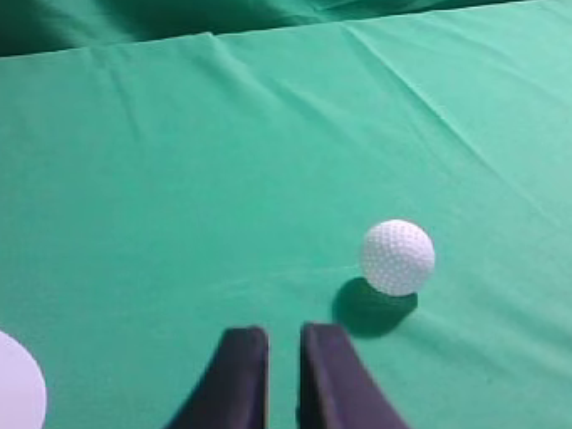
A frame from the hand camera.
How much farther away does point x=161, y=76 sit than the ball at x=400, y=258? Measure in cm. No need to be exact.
Approximately 25 centimeters
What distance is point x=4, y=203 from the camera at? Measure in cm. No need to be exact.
Approximately 51 centimeters
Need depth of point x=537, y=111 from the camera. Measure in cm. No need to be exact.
Approximately 63 centimeters
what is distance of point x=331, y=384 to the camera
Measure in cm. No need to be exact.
Approximately 10 centimeters
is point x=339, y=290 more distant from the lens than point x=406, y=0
No
